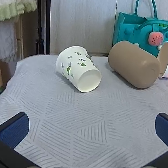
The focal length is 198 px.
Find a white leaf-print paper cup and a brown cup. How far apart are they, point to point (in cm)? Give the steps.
White leaf-print paper cup: at (78, 72), depth ≈ 35.3 cm
Brown cup: at (133, 68), depth ≈ 38.2 cm
Difference in the image plane ≈ 10.6 cm
Depth difference = 38.2 − 35.3 = 2.9 cm
Total distance = √(difference in the image plane² + depth difference²) = √(10.6² + 2.9²) = 11.0 cm
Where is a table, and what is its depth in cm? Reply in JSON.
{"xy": [114, 130], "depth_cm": 28.2}
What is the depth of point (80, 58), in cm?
37.5
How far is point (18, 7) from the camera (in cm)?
69.1
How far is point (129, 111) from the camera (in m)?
0.33
